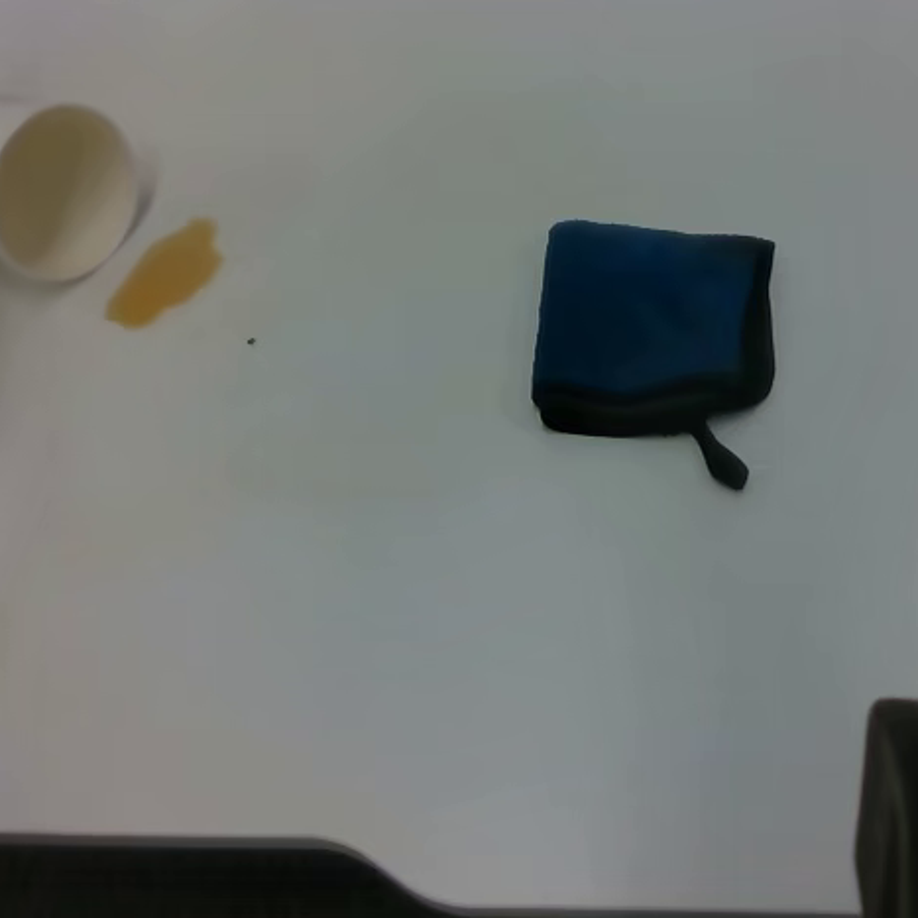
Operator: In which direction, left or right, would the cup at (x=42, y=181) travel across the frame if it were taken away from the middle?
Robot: left
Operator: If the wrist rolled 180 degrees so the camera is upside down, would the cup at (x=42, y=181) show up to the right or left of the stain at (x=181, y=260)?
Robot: right
